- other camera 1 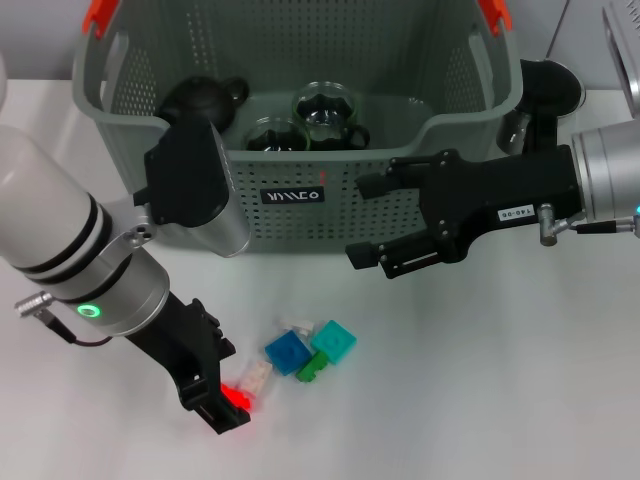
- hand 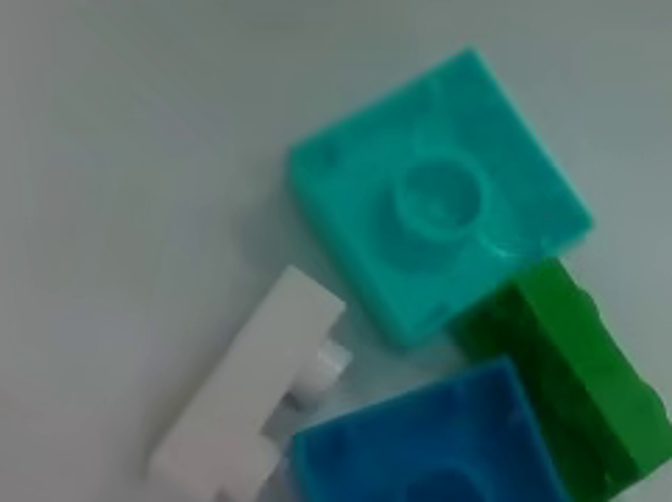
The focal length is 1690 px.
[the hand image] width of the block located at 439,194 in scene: 0.03 m
